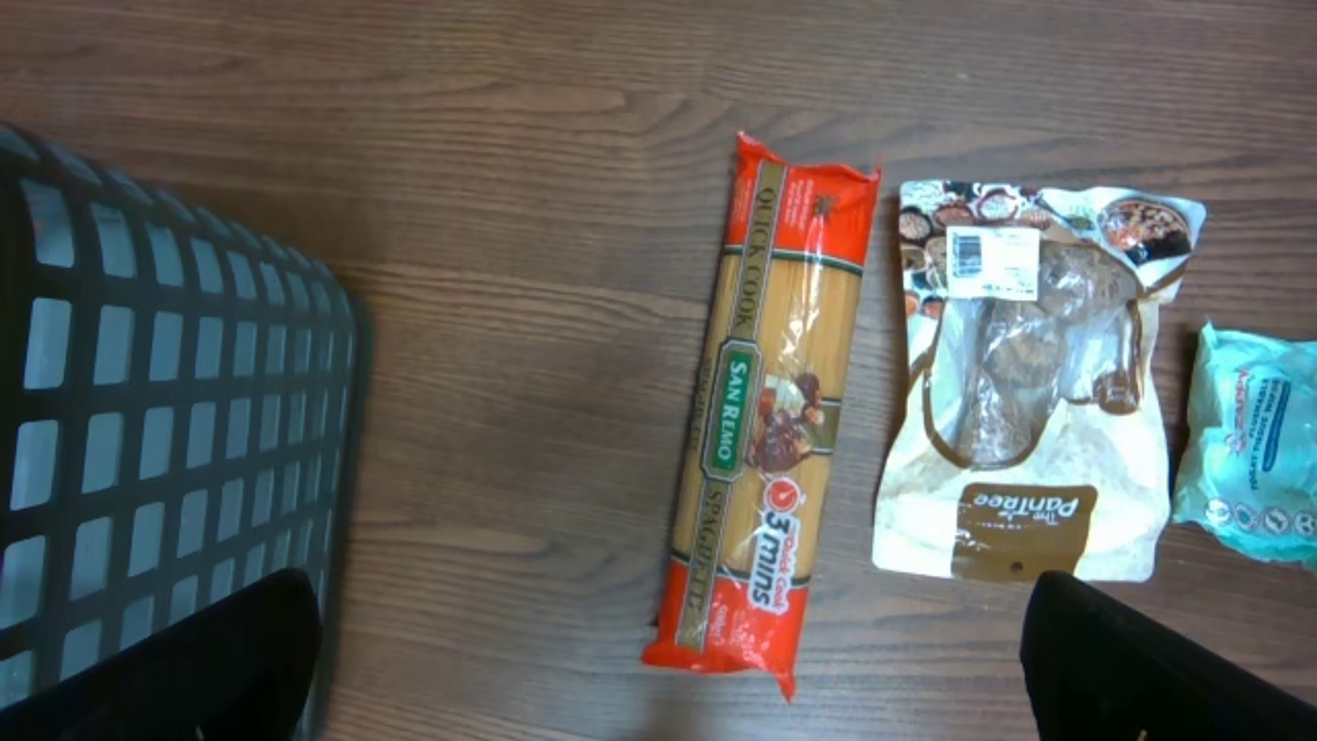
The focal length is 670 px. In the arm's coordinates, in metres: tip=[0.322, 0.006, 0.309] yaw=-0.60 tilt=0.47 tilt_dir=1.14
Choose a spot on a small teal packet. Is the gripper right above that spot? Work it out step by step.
Small teal packet: pixel (1246, 480)
Going straight down, the gripper lands at: (703, 434)
Offset right in the picture ≈ 0.293 m
Offset up in the picture ≈ -0.021 m
Picture right, in the arm's axes = (cos(yaw), sin(yaw)) = (cos(-0.60), sin(-0.60)) = (0.825, -0.565)
Picture up, in the arm's axes = (-sin(yaw), cos(yaw)) = (0.565, 0.825)
Move = offset right × picture right + offset up × picture up = 0.293 × (0.825, -0.565) + (-0.021) × (0.565, 0.825) = (0.230, -0.183) m
New position = tip + move = (0.322, 0.006) + (0.230, -0.183) = (0.552, -0.177) m
Distance to move = √(0.230² + (-0.183)²) = 0.294 m
Lined up (within 0.02 m)? 0.294 ≥ 0.02, so no
